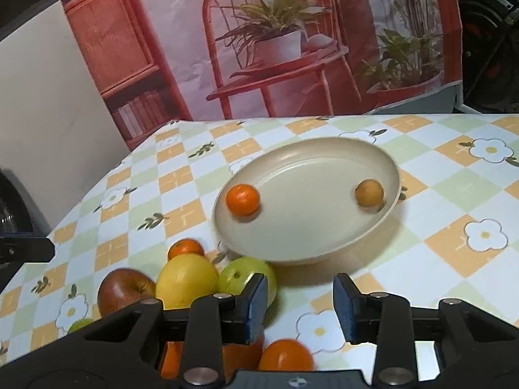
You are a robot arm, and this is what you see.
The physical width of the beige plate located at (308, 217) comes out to 0.193 m.
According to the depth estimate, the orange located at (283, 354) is 0.193 m from the camera.
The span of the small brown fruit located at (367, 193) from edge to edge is 0.027 m.
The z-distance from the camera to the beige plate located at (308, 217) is 0.337 m.
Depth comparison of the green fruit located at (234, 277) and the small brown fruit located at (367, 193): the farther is the small brown fruit.
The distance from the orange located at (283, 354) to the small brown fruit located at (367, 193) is 0.173 m.
